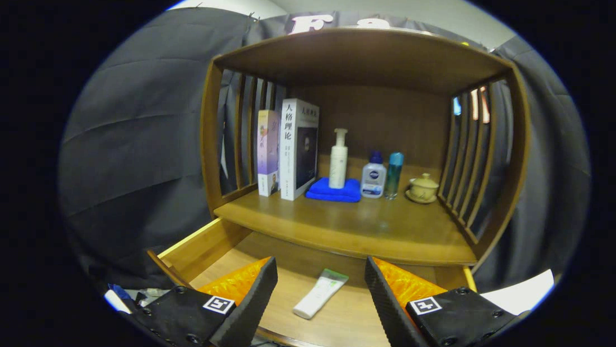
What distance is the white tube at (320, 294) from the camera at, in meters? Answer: 0.23 meters
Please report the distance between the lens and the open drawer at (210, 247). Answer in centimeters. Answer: 31 centimeters
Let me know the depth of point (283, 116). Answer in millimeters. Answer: 380 millimeters
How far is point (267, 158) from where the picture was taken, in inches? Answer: 17 inches
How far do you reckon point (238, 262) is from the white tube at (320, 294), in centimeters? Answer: 20 centimeters
